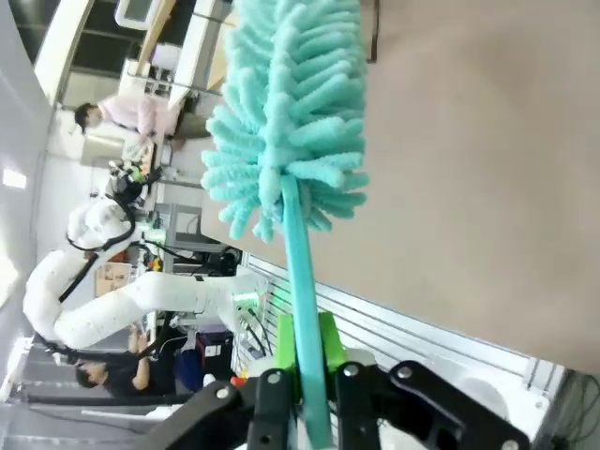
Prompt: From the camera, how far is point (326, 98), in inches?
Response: The camera is 5.9 in from point (326, 98).

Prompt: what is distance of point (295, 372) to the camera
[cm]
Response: Roughly 11.2 cm from the viewpoint.

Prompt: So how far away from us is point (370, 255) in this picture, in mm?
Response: Close to 549 mm.

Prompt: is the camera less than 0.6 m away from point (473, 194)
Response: Yes

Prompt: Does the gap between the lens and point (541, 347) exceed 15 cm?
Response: Yes

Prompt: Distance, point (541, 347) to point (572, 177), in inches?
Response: Straight line: 6.7 in.

